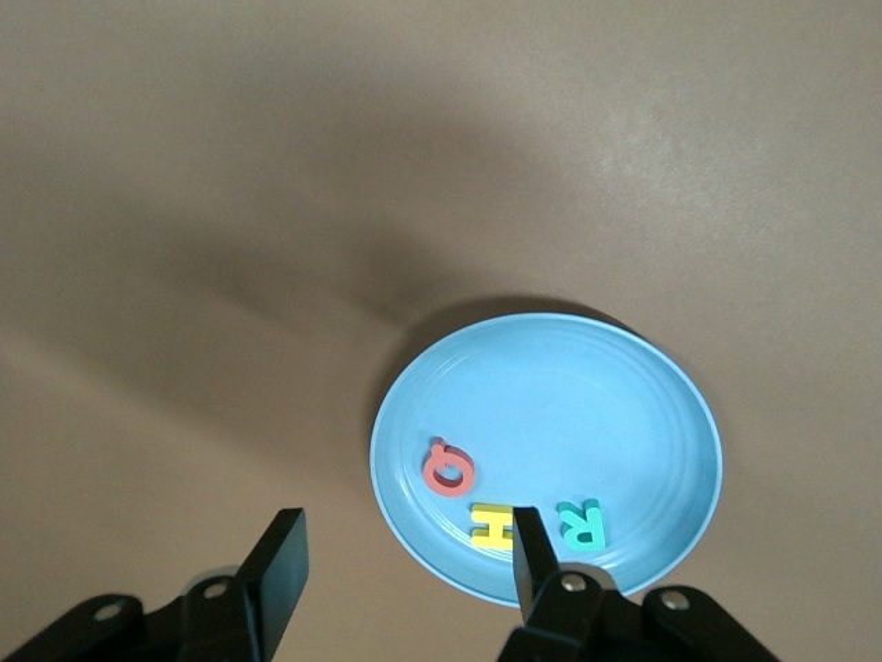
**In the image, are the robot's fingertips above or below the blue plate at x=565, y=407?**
below

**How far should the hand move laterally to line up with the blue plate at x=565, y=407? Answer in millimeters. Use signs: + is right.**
82

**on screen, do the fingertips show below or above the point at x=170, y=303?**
below

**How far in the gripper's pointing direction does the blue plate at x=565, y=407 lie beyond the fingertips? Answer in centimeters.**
14

